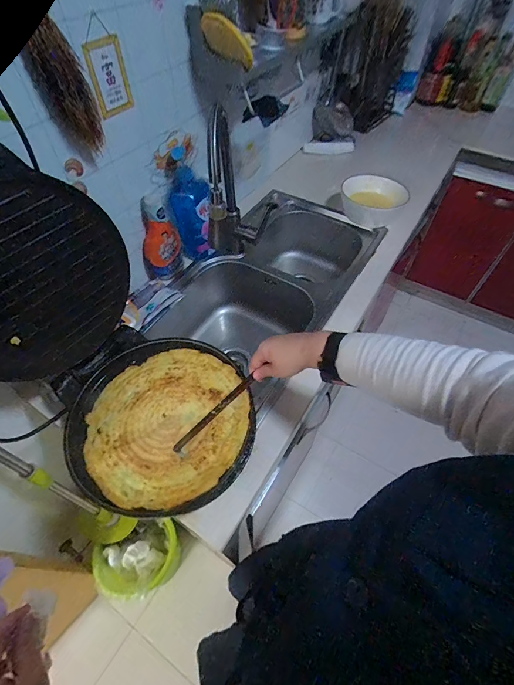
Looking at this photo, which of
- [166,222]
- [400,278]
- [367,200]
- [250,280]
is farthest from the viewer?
[400,278]

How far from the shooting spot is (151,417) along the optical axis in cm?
59.6

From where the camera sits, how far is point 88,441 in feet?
1.889

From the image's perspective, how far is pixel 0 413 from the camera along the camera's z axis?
67.5 centimetres

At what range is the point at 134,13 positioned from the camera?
0.546 m

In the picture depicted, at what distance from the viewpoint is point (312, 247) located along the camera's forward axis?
3.790 feet

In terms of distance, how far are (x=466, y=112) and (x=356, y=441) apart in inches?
61.12

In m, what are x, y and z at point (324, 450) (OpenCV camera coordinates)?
(0.284, 0.454, 1.423)

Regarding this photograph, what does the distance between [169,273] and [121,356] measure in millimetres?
292

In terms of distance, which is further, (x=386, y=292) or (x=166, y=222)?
(x=386, y=292)

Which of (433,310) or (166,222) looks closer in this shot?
(166,222)

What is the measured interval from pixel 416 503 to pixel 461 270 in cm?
192.8

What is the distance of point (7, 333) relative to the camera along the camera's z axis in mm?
514

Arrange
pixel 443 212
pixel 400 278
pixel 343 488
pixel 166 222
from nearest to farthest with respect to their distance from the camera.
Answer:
pixel 166 222, pixel 343 488, pixel 443 212, pixel 400 278

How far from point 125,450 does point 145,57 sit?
0.684 meters

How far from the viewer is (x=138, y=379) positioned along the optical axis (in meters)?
0.645

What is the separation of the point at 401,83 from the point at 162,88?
103.2 cm

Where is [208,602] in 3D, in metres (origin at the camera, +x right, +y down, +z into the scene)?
(-0.159, 0.850, 1.112)

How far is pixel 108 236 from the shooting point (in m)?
0.578

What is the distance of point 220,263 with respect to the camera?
924 mm

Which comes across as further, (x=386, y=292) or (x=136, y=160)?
(x=386, y=292)

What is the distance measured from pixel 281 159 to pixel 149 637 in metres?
1.652

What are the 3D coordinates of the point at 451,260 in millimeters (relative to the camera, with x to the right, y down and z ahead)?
(1059, -445, 1847)
